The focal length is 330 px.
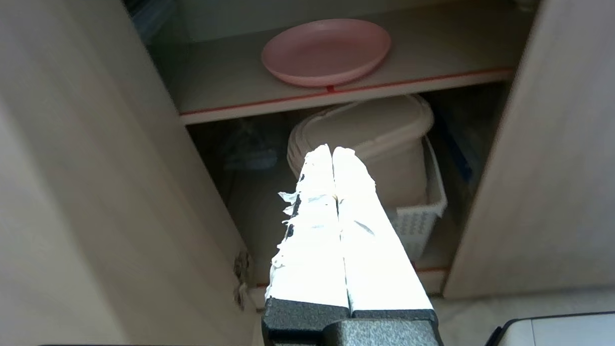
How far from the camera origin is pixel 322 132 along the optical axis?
552 mm

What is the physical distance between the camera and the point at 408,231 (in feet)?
2.050

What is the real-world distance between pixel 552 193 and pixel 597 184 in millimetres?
54

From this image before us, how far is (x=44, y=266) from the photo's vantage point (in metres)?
0.238

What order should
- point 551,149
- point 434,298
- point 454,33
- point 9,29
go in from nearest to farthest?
point 9,29
point 551,149
point 454,33
point 434,298

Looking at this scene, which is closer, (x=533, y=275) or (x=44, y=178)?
(x=44, y=178)

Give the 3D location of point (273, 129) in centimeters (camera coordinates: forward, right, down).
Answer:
(103.2, -10.8, -13.6)

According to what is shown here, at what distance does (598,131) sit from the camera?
37.3cm

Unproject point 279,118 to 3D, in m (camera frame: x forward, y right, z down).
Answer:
(1.046, -0.088, -0.175)

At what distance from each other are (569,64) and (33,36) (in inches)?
18.25

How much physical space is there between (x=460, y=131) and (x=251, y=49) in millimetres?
445

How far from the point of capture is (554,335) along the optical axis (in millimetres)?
406

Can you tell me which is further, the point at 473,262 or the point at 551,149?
the point at 473,262

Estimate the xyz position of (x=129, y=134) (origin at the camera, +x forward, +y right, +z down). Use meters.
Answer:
(0.344, -0.190, -0.041)

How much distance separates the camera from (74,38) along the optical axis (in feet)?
0.930

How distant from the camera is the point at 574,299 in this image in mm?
671

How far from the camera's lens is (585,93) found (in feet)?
1.099

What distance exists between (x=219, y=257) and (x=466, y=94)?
2.051 ft

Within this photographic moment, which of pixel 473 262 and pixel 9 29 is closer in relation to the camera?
pixel 9 29

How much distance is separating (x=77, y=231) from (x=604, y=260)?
2.621 feet

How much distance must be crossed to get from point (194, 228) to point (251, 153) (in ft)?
1.819

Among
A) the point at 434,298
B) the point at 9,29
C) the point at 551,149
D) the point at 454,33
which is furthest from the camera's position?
the point at 434,298

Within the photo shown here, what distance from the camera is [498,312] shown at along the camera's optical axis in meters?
0.677
